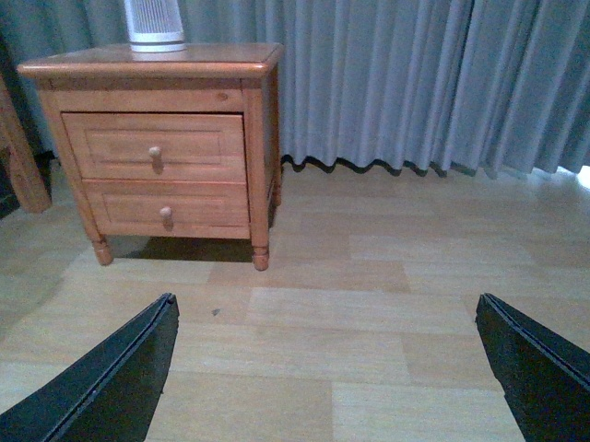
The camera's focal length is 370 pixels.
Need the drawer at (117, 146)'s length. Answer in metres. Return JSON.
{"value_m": 0.368}
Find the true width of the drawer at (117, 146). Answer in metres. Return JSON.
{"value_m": 0.141}
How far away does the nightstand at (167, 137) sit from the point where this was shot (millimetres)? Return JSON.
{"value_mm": 766}
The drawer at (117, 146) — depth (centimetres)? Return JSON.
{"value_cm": 77.8}
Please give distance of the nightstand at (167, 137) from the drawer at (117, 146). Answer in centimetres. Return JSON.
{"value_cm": 11.3}
